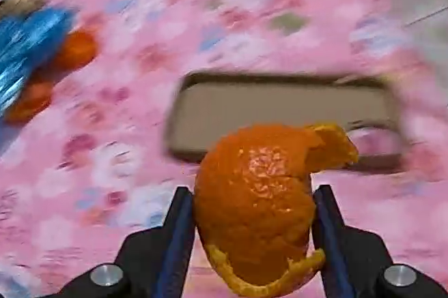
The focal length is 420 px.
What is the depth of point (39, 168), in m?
0.24
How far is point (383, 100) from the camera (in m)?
0.28
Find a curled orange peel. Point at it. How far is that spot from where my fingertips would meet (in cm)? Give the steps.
Where the fingertips would meet: at (254, 202), depth ≈ 12.9 cm
Curled orange peel: at (259, 198), depth ≈ 10.2 cm
Ahead = object depth - fingertip depth = 10.2 - 12.9 = -2.7 cm
Right of the fingertips ≈ 0.1 cm
Down from the fingertips ≈ -0.9 cm
Distance = √(ahead² + right² + down²) = √((-2.7)² + 0.1² + (-0.9)²) = 2.8 cm
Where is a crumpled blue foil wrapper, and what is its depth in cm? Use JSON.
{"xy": [10, 69], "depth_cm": 26.8}
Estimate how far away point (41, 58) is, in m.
0.29
